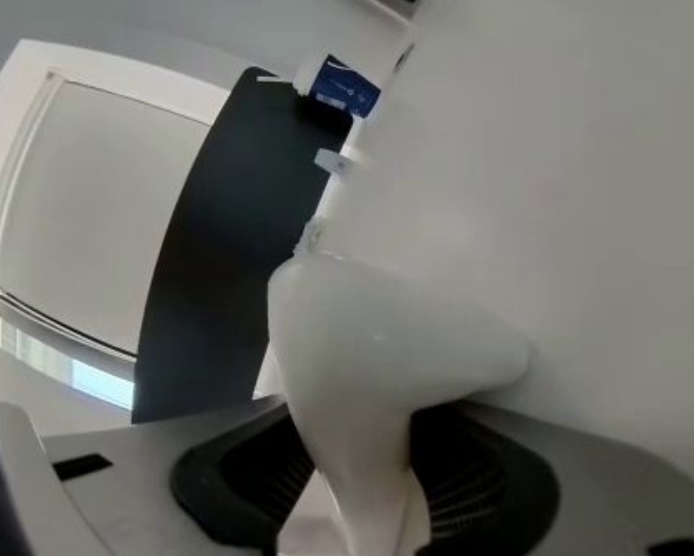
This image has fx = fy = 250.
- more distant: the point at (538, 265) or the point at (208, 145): The point at (208, 145)
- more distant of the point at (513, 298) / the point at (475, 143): The point at (475, 143)
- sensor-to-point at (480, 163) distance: 124mm
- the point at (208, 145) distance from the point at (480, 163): 440mm
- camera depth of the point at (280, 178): 431mm
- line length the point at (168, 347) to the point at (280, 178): 367mm
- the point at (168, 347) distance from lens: 406mm
